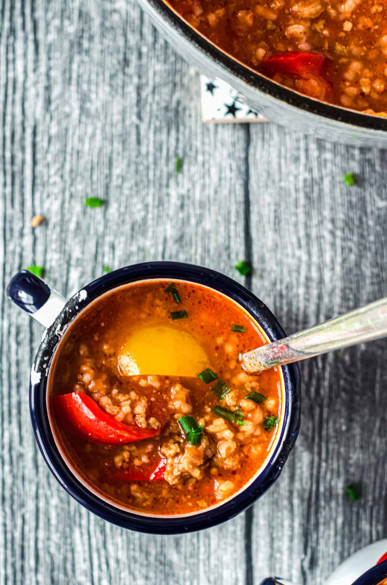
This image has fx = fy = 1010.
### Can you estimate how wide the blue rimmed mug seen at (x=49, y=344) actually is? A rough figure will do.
roughly 9 centimeters

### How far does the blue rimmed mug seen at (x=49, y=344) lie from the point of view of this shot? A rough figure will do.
roughly 33 centimeters

